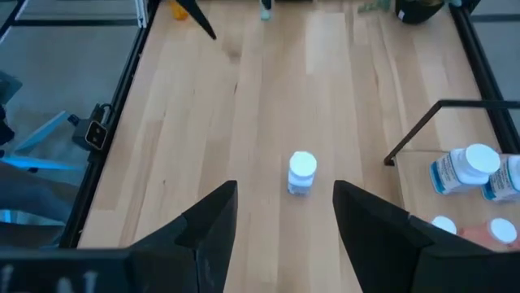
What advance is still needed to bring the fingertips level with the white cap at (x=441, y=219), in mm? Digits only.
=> 167
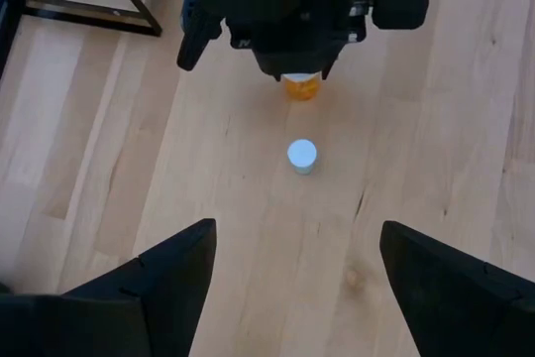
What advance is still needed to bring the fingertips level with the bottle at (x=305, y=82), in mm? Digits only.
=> 241
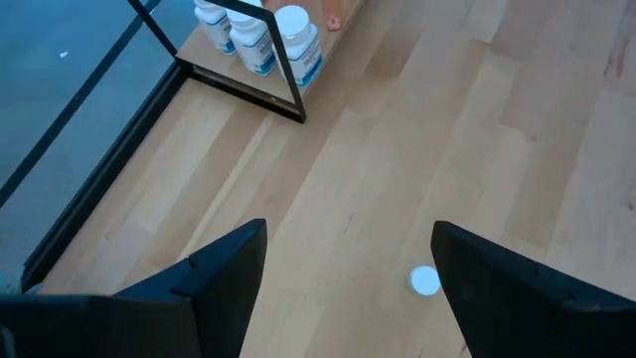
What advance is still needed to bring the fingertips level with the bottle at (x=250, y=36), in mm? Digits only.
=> 291
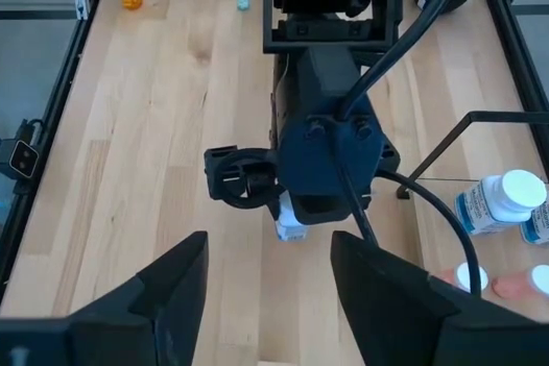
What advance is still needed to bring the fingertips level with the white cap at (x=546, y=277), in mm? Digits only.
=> 161
